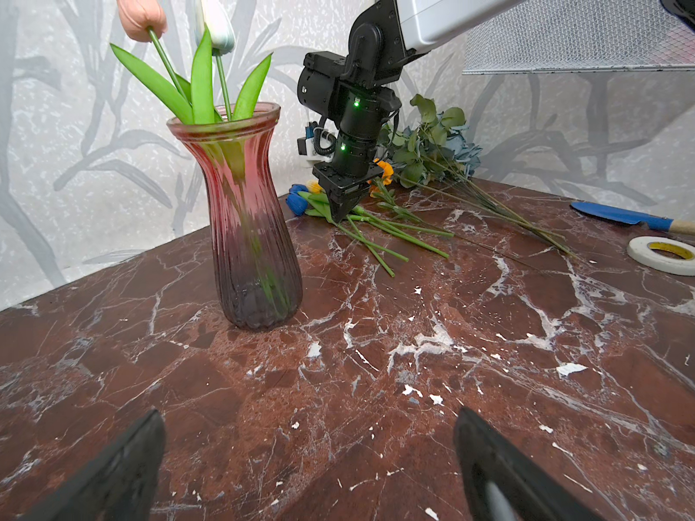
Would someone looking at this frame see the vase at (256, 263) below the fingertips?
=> no
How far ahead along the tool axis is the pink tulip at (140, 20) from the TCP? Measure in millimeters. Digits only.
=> 230
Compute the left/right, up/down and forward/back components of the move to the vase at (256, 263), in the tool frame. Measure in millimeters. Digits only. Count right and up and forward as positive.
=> -52, -54, +213
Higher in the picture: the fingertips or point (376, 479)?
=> the fingertips
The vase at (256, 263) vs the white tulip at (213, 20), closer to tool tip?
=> vase
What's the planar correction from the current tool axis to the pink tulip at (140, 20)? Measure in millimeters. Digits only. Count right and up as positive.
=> -131, +143
